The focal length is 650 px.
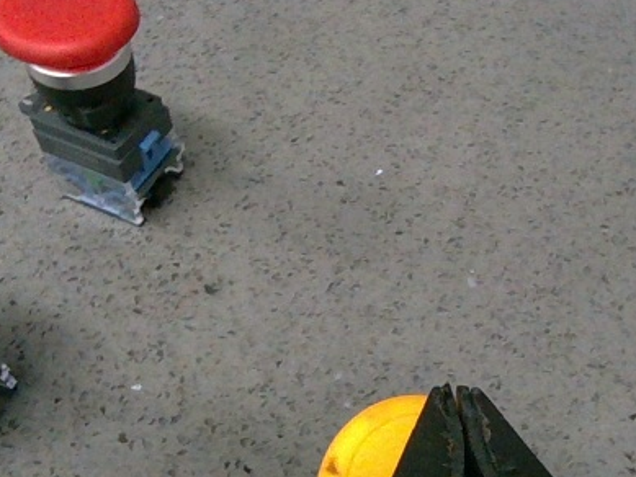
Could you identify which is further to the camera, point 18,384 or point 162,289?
point 162,289

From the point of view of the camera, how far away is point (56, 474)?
194 mm

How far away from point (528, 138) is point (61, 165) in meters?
0.186

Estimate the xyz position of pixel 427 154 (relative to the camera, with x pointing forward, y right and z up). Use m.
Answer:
(0.270, 0.046, 0.035)

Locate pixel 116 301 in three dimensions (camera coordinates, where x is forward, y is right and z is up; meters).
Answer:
(0.227, -0.068, -0.021)

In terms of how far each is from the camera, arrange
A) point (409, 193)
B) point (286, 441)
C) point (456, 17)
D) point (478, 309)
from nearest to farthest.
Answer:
point (286, 441) < point (478, 309) < point (409, 193) < point (456, 17)

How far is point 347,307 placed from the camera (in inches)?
8.97

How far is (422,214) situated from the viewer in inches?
9.92

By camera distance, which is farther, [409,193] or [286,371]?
[409,193]

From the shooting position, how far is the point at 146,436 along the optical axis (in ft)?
0.659

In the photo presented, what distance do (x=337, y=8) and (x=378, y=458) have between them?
0.839 ft

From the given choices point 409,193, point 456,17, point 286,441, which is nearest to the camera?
point 286,441

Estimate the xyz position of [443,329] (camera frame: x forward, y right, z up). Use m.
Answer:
(0.224, 0.044, -0.032)

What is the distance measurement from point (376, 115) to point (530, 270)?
0.095m

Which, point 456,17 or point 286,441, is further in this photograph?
point 456,17

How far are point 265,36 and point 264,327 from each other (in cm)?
15.1

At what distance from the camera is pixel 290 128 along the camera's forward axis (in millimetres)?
276

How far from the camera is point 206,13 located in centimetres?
31.5

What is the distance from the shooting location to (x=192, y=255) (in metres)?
0.238

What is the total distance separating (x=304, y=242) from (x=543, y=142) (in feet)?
0.380

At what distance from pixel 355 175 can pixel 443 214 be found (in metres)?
0.039

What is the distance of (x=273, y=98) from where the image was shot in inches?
11.24

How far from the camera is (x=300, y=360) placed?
21.6 cm
